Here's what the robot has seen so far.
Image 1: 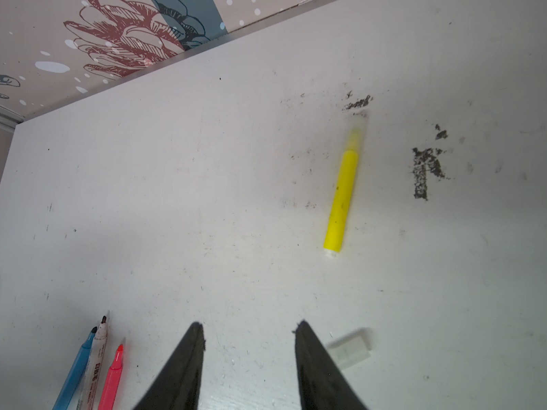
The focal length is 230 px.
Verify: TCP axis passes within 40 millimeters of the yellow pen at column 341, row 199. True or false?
False.
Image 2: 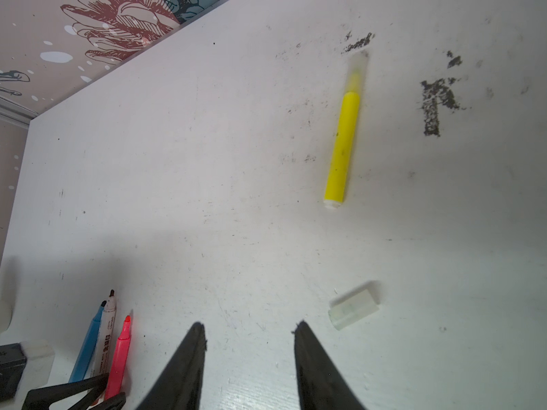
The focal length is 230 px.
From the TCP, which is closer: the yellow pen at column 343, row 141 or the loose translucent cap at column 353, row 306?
The loose translucent cap.
